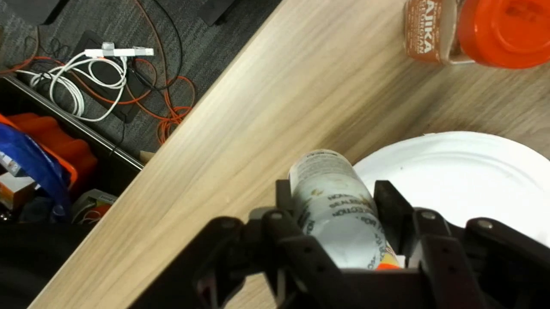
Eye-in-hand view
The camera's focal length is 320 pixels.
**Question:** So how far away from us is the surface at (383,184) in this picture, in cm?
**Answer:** 15.8 centimetres

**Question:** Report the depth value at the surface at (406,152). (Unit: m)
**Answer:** 0.241 metres

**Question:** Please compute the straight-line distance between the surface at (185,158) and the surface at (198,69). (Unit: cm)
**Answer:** 109.2 centimetres

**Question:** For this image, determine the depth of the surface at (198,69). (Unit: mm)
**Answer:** 1287 millimetres

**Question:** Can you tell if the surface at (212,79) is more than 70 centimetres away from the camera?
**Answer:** yes

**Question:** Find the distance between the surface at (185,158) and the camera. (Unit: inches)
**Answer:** 11.1 inches

